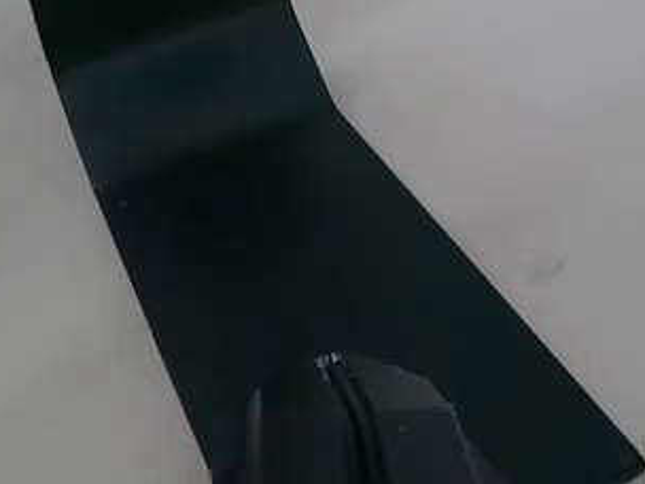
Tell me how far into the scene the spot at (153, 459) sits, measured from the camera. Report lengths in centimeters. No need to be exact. 12 centimeters
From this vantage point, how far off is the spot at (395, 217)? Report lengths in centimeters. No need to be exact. 15 centimeters
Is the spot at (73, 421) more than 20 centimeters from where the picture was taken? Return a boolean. false
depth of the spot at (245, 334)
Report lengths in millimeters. 128 millimeters
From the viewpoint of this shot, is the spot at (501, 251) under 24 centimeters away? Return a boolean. true
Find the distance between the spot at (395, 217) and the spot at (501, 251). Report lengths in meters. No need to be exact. 0.02 meters
